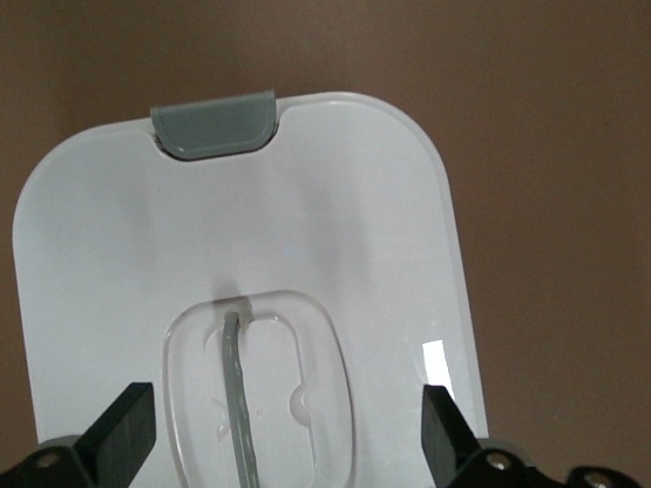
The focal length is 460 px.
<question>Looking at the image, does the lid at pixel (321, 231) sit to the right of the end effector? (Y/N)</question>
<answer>Y</answer>
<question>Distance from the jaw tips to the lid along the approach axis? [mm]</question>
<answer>around 79 millimetres</answer>
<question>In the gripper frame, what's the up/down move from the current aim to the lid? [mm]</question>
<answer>59 millimetres up</answer>
